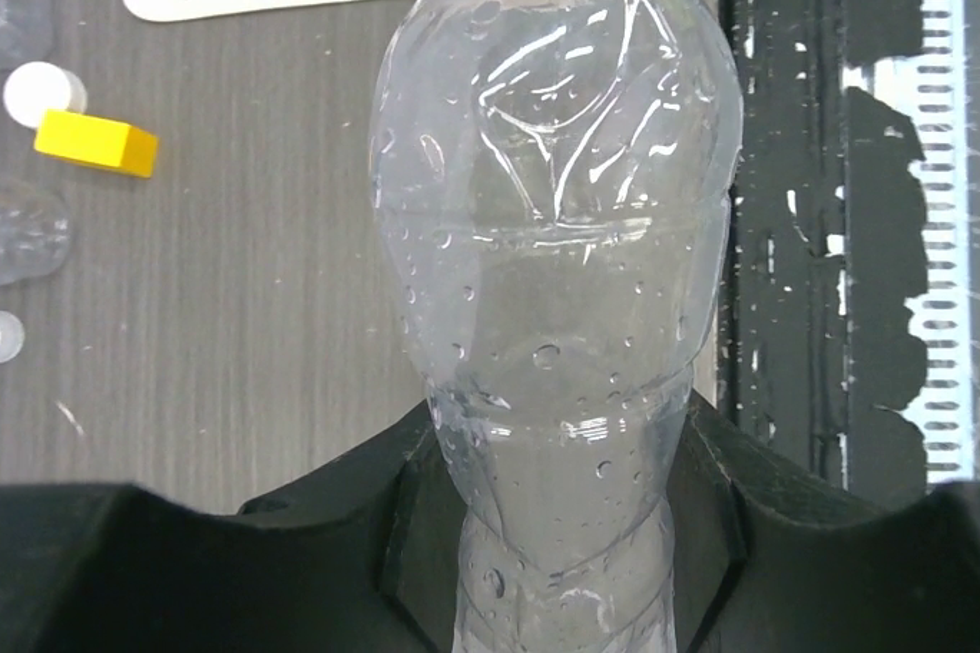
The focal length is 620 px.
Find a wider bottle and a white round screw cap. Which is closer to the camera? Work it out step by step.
Wider bottle: pixel (559, 109), depth ≈ 8.4 cm
White round screw cap: pixel (45, 88), depth ≈ 35.6 cm
Comparison: 8.4 < 35.6
Answer: wider bottle
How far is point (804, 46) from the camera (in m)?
0.348
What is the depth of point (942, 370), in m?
0.335
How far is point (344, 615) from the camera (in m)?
0.061
